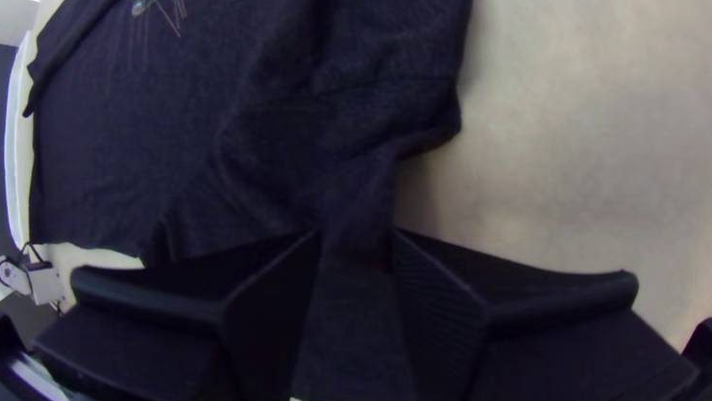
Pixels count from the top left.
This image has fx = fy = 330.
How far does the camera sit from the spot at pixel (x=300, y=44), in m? 0.138 m.
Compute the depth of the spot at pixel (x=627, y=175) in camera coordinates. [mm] 107 mm.
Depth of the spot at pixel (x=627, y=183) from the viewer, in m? 0.108 m.
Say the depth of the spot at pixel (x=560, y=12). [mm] 108 mm.
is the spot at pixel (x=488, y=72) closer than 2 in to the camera No.
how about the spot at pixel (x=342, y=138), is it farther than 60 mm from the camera Yes.
